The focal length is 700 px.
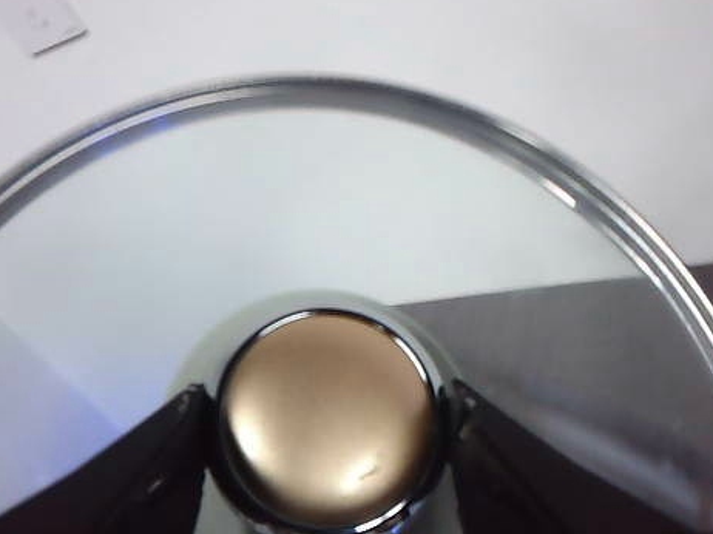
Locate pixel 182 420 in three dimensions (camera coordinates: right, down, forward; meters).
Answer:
(-0.028, 0.025, 0.111)

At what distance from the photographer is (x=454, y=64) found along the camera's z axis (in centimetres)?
71.0

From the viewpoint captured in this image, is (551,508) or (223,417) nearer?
(551,508)

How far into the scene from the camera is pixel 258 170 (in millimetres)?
771

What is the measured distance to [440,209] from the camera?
2.443 ft

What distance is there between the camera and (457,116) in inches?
8.67

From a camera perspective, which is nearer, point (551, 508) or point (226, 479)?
point (551, 508)

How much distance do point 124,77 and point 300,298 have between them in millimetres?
727

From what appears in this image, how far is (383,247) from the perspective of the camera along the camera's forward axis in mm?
816

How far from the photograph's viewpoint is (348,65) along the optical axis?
72.9 centimetres

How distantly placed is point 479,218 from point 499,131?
520 mm

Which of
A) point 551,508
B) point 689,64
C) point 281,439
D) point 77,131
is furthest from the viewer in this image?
point 689,64

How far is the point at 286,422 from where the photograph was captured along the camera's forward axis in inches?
4.68

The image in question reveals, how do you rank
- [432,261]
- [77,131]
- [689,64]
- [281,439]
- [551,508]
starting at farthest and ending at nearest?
[432,261] > [689,64] > [77,131] > [281,439] > [551,508]

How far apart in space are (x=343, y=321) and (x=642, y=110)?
0.657 meters

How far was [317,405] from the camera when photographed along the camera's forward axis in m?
0.120

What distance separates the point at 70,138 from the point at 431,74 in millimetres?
562

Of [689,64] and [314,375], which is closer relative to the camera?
[314,375]

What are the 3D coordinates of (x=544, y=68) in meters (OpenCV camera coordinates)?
(0.183, -0.194, 0.695)

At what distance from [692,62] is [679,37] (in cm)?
2.6

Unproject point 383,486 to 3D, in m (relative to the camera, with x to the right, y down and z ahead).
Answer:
(0.004, 0.036, 0.116)

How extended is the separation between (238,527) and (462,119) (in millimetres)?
142

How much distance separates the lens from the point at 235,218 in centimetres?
83.6
